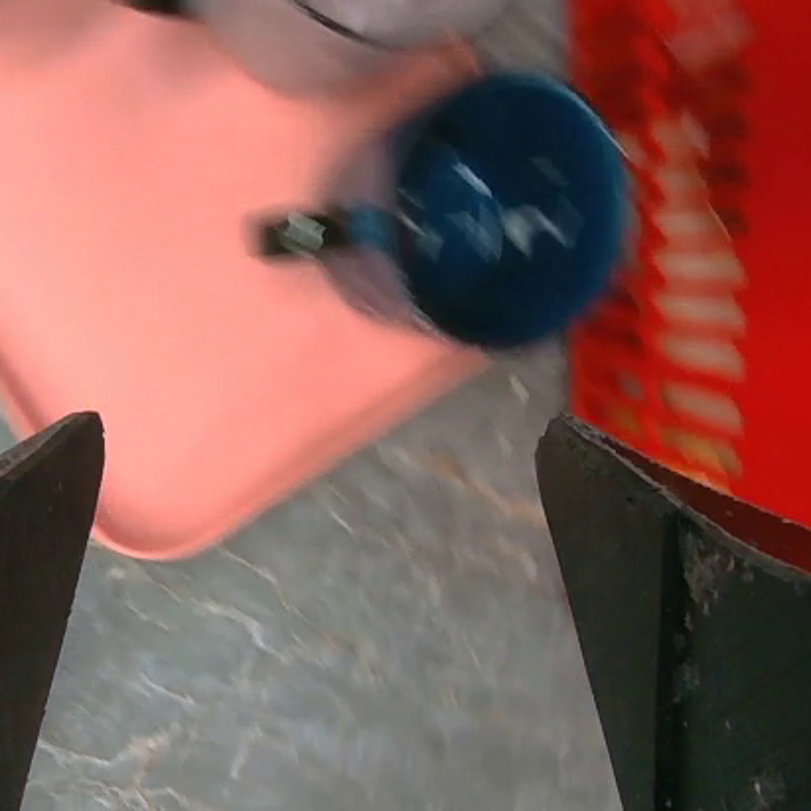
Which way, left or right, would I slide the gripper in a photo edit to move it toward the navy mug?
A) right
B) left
A) right
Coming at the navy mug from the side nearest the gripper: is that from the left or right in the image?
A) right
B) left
B) left
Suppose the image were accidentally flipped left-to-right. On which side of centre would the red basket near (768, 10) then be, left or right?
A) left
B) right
A) left
